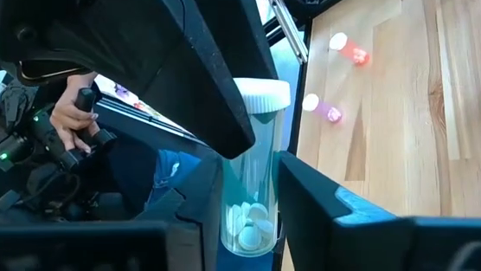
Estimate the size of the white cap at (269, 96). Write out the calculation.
True span: about 1.5 cm
Edges: (242, 96), (290, 96)
Apparent span = 290 - 242 = 48 px
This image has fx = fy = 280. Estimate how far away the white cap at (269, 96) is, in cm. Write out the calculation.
Distance from the camera = focal length * true span / apparent span = 280 * 1.5 / 48 = 8.8 cm
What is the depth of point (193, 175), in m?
0.084
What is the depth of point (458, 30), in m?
0.328
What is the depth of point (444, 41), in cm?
33.9
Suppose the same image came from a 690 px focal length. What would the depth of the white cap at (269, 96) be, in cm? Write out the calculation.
Distance from the camera = focal length * true span / apparent span = 690 * 1.5 / 48 = 21.6 cm
